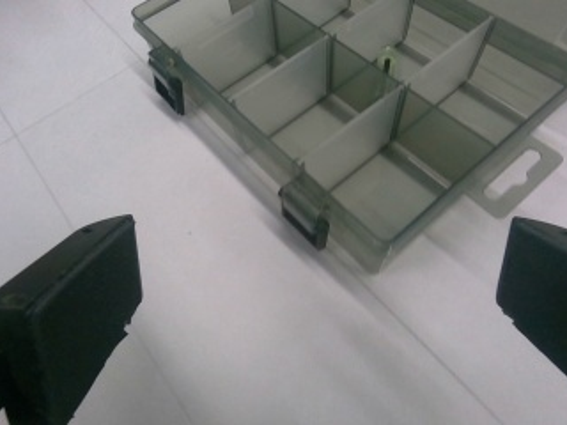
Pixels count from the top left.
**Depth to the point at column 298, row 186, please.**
16.3 cm

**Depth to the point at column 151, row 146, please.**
22.4 cm

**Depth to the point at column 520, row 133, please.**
15.8 cm

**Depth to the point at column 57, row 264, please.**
6.9 cm

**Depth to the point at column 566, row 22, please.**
23.9 cm

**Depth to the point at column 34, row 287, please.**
6.2 cm

